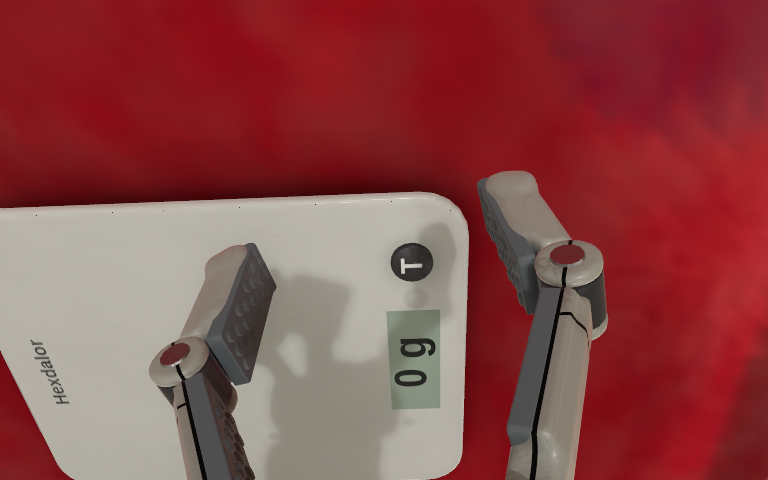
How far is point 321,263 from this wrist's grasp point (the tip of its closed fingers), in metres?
0.10

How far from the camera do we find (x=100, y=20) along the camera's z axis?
200mm

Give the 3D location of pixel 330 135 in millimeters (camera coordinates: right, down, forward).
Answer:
(-22, -44, 222)

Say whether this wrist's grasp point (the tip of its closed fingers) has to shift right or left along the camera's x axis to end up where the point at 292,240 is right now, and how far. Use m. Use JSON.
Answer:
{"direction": "left", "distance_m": 0.035}

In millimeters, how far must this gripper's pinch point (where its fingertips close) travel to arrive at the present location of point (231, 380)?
42

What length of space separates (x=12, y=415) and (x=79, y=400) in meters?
0.07

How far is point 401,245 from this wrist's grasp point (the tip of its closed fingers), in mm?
92

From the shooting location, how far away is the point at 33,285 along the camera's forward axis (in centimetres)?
23.3

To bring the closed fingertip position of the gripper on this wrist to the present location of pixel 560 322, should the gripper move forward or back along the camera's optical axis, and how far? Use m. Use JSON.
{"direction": "back", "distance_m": 0.044}

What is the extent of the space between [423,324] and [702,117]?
0.473 feet

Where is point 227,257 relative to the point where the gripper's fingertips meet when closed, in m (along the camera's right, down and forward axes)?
(-0.036, -0.001, 0.003)

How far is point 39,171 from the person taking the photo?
9.10 inches

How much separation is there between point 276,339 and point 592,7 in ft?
0.62

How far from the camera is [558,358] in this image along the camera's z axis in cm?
8.0

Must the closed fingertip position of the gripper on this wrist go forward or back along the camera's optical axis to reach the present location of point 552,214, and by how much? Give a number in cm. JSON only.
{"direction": "back", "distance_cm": 1.7}

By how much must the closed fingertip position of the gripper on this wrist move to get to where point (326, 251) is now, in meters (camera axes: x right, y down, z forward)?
(-0.021, 0.000, 0.093)

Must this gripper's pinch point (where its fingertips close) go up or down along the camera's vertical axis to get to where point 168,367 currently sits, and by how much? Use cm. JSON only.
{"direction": "down", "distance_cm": 2.0}

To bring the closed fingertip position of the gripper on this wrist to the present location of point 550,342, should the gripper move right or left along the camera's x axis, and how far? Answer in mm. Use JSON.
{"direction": "right", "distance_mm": 29}

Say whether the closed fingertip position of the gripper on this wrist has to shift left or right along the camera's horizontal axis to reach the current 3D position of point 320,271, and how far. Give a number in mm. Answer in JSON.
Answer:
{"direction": "left", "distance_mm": 24}

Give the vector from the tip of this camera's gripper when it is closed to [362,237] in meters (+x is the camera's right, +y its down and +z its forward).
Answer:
(-0.006, -0.006, 0.090)
